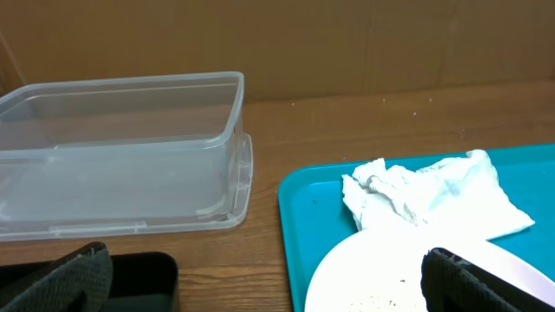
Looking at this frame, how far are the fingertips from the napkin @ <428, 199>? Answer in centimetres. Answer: 26.6 cm.
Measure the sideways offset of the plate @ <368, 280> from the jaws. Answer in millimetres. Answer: Right 79 mm.
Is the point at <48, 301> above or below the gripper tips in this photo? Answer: Below.
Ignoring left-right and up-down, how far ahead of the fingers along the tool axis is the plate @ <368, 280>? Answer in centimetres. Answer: 11.3 cm.
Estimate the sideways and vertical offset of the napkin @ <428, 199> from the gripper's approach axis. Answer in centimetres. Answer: Right 15.3 cm and down 11.2 cm.
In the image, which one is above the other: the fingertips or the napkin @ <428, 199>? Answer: The napkin @ <428, 199>.
